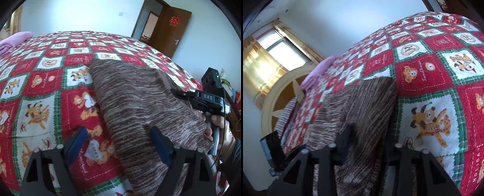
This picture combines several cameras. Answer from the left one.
The spot at pixel column 127, row 80 and the spot at pixel column 113, row 30: which is further from the camera? Tell me briefly. Answer: the spot at pixel column 113, row 30
What distance separates the spot at pixel column 154, row 63 from the camera? Answer in a sentence. Answer: That's 40.4 cm.
What is the direct line distance between the spot at pixel column 154, row 63 and the spot at pixel column 172, row 71? Tell me briefly. Answer: About 13.2 cm.
How far off is the spot at pixel column 172, row 71 from whoever took this picture? Tell me briefly. Answer: Maybe 43.0 cm.
Which of the spot at pixel column 170, row 34 and the spot at pixel column 79, row 62 is at the greater distance from the camera? Answer in a sentence. Answer: My answer is the spot at pixel column 170, row 34.
Range to the spot at pixel column 163, row 85? Tell me briefly. Answer: 18.8 cm or so.
What's the distance between the spot at pixel column 79, row 62 and the spot at pixel column 113, row 30? Tell me briefly. Answer: approx 193.4 cm
